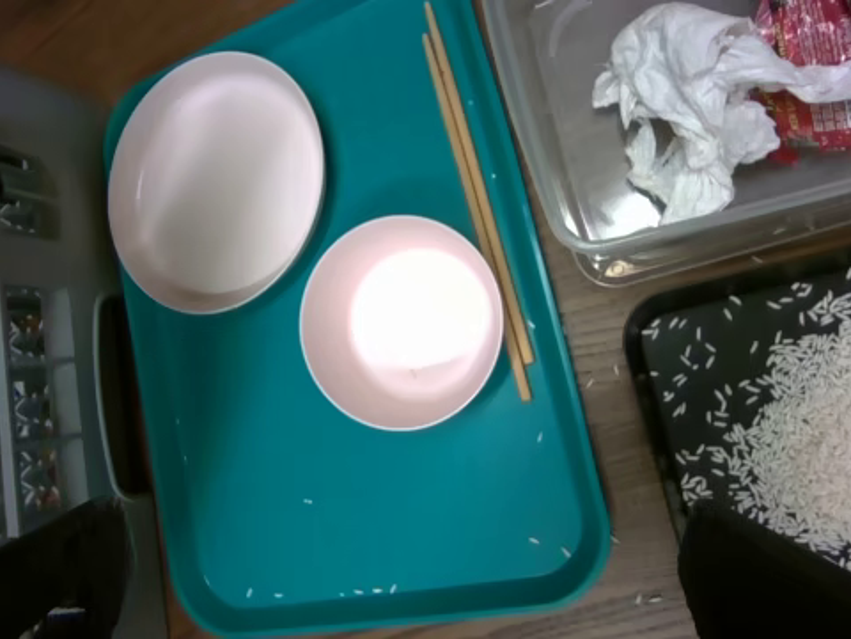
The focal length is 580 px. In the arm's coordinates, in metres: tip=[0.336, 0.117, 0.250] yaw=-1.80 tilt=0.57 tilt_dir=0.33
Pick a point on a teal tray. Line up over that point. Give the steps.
Teal tray: at (452, 524)
Where the gripper would land: (547, 397)
Error right in the picture ≈ -0.057 m
Error up in the picture ≈ -0.080 m
Picture right, in the arm's axes = (cos(yaw), sin(yaw)) = (cos(-1.80), sin(-1.80)) = (-0.227, -0.974)
Picture up, in the arm's axes = (-sin(yaw), cos(yaw)) = (0.974, -0.227)
Move = error right × picture right + error up × picture up = -0.057 × (-0.227, -0.974) + (-0.080) × (0.974, -0.227) = (-0.065, 0.074) m
Goal = tip + move = (0.336, 0.117) + (-0.065, 0.074) = (0.271, 0.191) m
Length of the move = √((-0.065)² + 0.074²) = 0.098 m
Lined up already (within 0.02 m)? 0.098 ≥ 0.02, so no
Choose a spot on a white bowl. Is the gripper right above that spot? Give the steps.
White bowl: at (217, 180)
Where the gripper would land: (547, 397)
Error right in the picture ≈ -0.235 m
Error up in the picture ≈ 0.150 m
Picture right, in the arm's axes = (cos(yaw), sin(yaw)) = (cos(-1.80), sin(-1.80)) = (-0.227, -0.974)
Picture up, in the arm's axes = (-sin(yaw), cos(yaw)) = (0.974, -0.227)
Move = error right × picture right + error up × picture up = -0.235 × (-0.227, -0.974) + 0.150 × (0.974, -0.227) = (0.199, 0.195) m
Goal = tip + move = (0.336, 0.117) + (0.199, 0.195) = (0.535, 0.312) m
Length of the move = √(0.199² + 0.195²) = 0.279 m
Lined up (within 0.02 m)? 0.279 ≥ 0.02, so no
